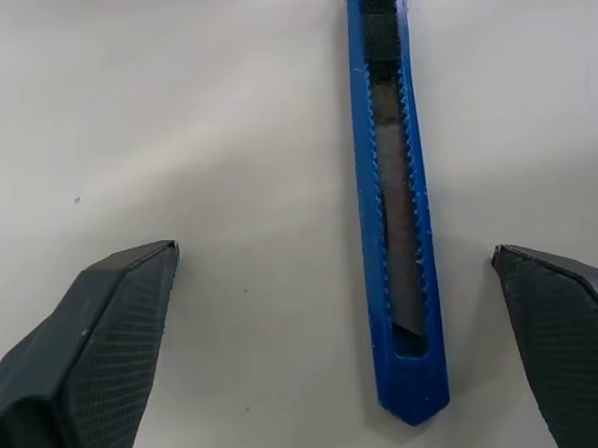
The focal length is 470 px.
**How much distance separates the camera from point <239, 245>?**
106 mm

**distance point <504, 163> and point <561, 423>**
58 mm

**Which is closer: point <366, 206>, point <561, 423>?**
point <561, 423>

**Give the depth of point <504, 163> relative to the camera.**
109 mm

**I'd like the distance from the camera to point <514, 182>.**
108 mm

**Need depth of point <337, 167> from the camera.**
110 mm

